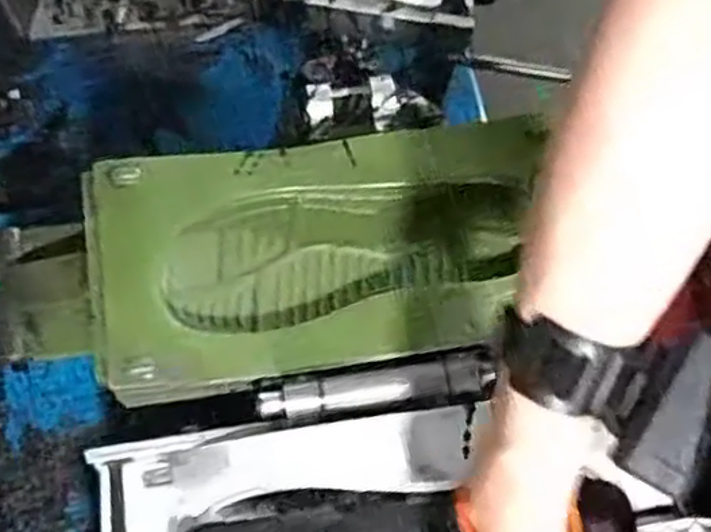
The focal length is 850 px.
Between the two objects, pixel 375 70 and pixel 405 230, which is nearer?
pixel 405 230

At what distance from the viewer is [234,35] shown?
829 mm

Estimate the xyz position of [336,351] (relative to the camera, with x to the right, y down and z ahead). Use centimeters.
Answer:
(-1.3, 6.0, 59.2)

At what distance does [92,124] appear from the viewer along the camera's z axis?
32.82 inches

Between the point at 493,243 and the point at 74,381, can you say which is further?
the point at 74,381

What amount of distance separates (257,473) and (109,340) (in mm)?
131

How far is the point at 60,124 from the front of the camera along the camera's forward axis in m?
0.828

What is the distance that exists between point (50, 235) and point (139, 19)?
30.5 cm

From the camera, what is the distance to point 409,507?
0.542 metres

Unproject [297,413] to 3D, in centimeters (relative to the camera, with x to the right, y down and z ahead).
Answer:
(-3.9, 9.8, 56.6)

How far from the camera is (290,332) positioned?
0.594m

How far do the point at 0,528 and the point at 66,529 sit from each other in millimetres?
53

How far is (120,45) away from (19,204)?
187 mm

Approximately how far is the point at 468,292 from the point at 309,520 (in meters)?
0.192

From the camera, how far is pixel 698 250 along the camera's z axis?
0.367 m

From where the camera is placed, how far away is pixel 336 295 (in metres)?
0.636

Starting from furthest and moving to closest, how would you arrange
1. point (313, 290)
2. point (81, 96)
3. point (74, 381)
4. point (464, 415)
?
point (81, 96)
point (74, 381)
point (313, 290)
point (464, 415)

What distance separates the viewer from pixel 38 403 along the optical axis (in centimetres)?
73.7

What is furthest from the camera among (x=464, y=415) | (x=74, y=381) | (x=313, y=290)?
(x=74, y=381)

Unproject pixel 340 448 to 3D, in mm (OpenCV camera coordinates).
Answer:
(-10, 120, 562)

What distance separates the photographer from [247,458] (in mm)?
560

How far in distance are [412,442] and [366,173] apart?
0.201 metres

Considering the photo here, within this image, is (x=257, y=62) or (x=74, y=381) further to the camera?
(x=257, y=62)
